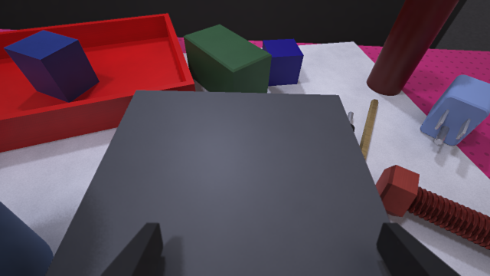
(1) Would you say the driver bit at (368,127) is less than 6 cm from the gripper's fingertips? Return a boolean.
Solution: False
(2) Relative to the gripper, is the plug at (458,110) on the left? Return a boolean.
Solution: False
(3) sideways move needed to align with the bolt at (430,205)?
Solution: 8.7 cm to the right, roughly.
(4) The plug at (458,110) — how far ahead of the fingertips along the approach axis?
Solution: I'd say 8.9 cm.
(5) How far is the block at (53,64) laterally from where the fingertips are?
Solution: I'd say 14.5 cm to the left.
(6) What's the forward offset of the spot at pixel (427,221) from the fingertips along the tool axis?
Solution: 4.1 cm or so.
